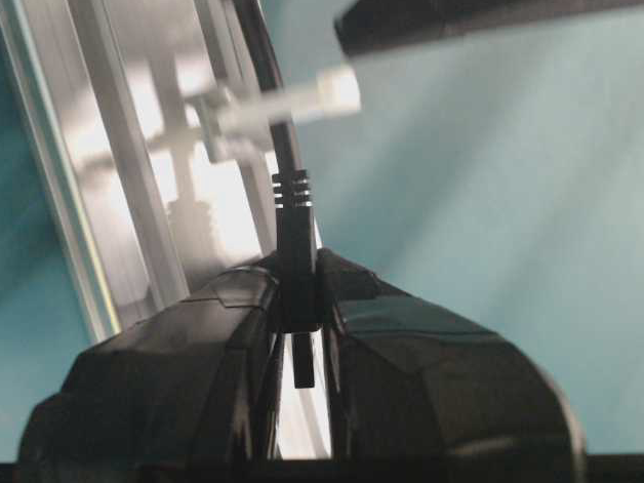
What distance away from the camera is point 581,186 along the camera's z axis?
28.8 cm

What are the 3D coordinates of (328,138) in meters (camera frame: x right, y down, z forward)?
(0.002, -0.033, 0.211)

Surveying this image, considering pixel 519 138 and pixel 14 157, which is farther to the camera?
pixel 519 138

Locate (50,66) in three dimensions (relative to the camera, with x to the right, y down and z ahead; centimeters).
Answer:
(-5.6, -3.6, 13.4)

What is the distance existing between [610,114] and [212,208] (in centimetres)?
22.0

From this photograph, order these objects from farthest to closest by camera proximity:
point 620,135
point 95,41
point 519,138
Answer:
point 620,135 > point 519,138 > point 95,41

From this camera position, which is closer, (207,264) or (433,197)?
(207,264)

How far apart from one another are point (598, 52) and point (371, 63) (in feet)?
0.434

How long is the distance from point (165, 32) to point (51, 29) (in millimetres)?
25

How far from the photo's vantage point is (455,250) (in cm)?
24.4

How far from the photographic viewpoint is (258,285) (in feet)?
0.385

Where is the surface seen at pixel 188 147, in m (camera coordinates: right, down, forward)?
(-0.031, -0.022, 0.152)

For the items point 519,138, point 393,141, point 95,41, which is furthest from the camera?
point 519,138

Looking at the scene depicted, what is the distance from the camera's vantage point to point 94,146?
0.458ft

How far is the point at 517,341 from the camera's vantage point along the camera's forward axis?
265mm

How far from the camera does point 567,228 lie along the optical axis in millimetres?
283

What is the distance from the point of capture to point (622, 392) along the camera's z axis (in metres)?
0.307

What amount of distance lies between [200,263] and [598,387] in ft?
0.715

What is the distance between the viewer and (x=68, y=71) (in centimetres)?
13.6

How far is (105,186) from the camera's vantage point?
0.463 feet

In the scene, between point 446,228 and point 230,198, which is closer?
point 230,198

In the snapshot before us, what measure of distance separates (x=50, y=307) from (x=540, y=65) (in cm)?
21.3

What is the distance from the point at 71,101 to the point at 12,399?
74mm
